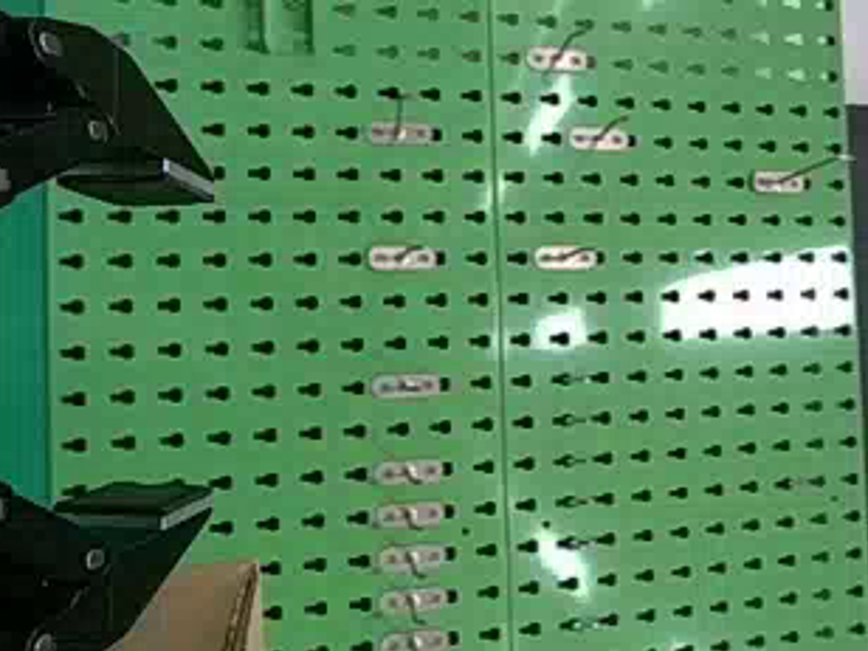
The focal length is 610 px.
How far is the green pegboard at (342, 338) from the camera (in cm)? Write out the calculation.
True span ≈ 108.6 cm
Edges: (52, 338), (852, 338)
Span in pixels = 852 - 52 = 800 px
Distance = focal length × true span / span in pixels = 610 × 108.6 / 800 = 82.8 cm
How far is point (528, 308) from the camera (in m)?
0.820
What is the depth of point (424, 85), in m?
0.810
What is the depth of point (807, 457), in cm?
88.6
